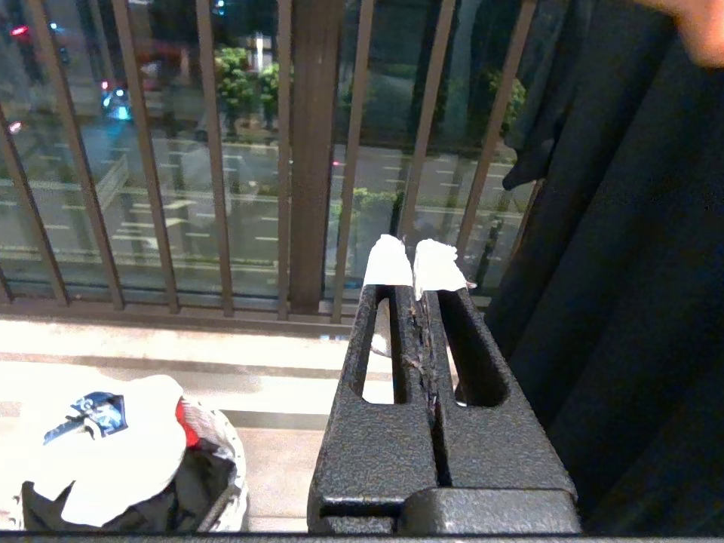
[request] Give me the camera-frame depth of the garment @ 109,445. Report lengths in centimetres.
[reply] The depth is 76.9 cm.
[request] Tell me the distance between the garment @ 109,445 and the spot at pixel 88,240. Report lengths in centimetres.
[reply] 53.0 cm
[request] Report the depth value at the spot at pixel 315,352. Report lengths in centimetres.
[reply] The spot at pixel 315,352 sits about 112.9 cm away.
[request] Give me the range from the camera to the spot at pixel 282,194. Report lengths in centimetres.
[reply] Around 97.6 cm.
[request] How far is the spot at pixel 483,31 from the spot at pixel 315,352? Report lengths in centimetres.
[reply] Estimated: 73.7 cm.
